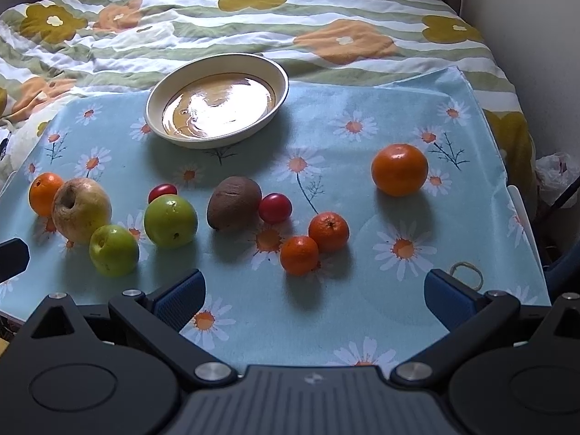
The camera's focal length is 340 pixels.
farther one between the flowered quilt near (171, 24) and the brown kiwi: The flowered quilt
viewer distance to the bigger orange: 341 millimeters
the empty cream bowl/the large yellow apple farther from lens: The empty cream bowl
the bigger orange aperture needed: 61 millimeters
